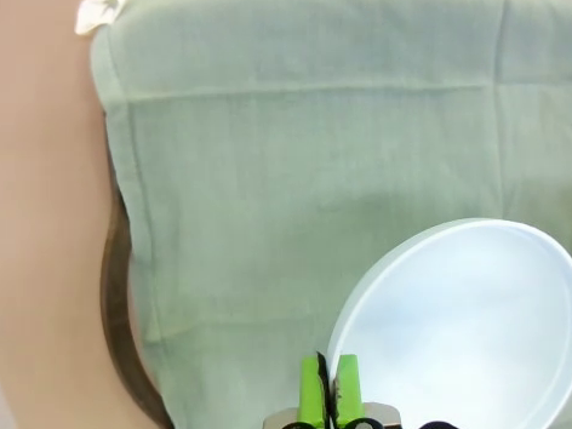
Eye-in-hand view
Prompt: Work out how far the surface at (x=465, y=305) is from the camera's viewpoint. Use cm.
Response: 16.0

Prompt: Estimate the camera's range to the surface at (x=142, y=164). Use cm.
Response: 18.9

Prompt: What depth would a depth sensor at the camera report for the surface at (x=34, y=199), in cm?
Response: 18.9

